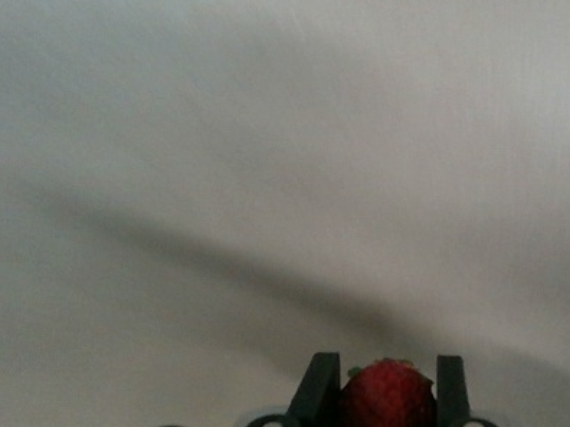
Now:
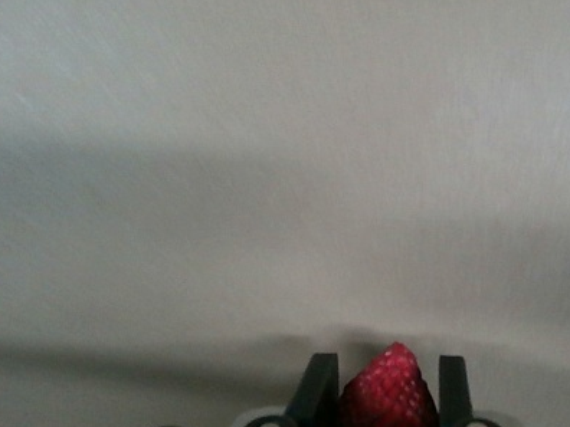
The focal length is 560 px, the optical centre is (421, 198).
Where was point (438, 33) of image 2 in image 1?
out of view
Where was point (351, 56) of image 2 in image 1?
out of view
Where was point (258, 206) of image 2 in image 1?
[480, 182]
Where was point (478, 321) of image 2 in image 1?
out of view
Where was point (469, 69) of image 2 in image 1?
out of view
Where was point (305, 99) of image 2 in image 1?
[547, 100]
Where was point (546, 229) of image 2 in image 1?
out of view
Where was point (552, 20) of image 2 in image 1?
out of view
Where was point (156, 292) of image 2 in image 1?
[375, 233]
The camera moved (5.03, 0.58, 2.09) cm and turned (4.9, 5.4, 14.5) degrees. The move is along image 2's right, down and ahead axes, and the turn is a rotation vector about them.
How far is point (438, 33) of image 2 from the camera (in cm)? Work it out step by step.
Same point in image 1: out of view, so can't triangulate
Depth ≈ 16.8 cm
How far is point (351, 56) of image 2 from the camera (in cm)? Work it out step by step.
Same point in image 1: out of view, so can't triangulate
Depth ≈ 16.5 cm
